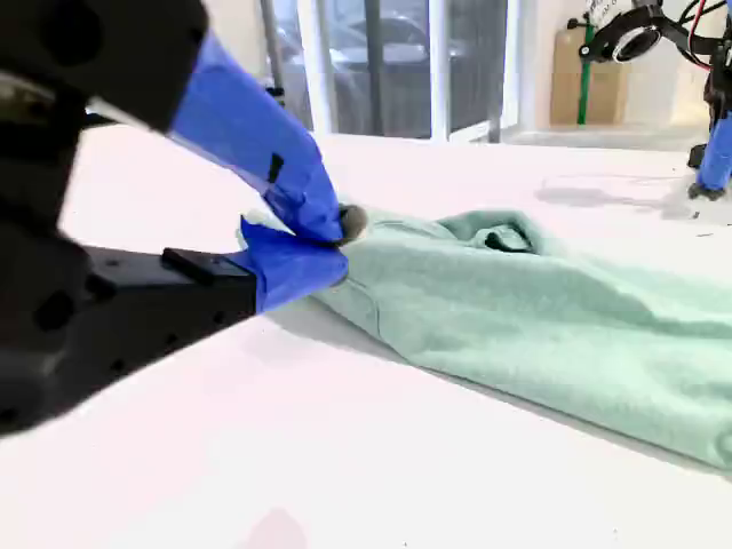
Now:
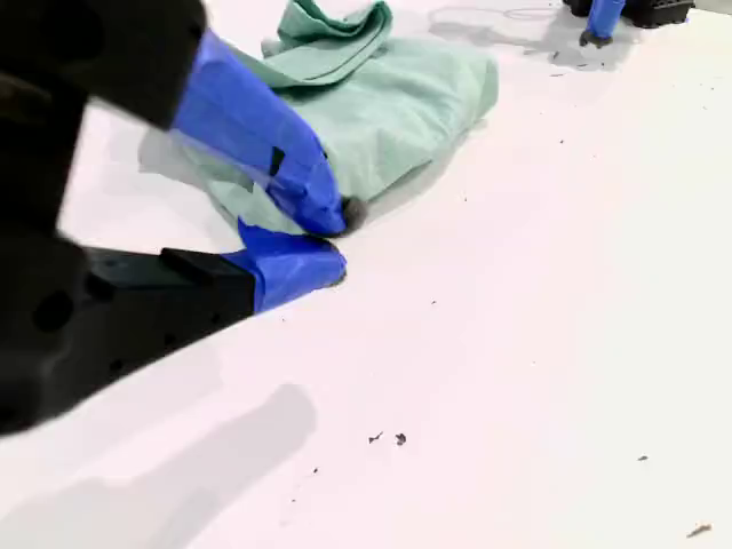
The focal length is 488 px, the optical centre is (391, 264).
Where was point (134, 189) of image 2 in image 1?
[269, 347]
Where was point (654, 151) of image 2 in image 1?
out of view
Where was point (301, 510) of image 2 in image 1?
out of view
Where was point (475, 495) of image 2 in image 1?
out of view
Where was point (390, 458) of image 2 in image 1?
out of view
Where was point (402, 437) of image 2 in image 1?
out of view
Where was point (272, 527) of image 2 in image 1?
out of view
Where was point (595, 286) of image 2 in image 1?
out of view
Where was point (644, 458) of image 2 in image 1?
out of view
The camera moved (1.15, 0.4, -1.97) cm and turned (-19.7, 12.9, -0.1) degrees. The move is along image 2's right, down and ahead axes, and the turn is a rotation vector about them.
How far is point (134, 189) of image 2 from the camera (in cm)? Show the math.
Match in image 1: (269, 347)
Lens distortion: too large to triangulate
Depth by eye ≈ 21.9 cm
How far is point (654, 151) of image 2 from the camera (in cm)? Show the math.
Match in image 1: out of view, so can't triangulate
Depth by eye ≈ 26.3 cm
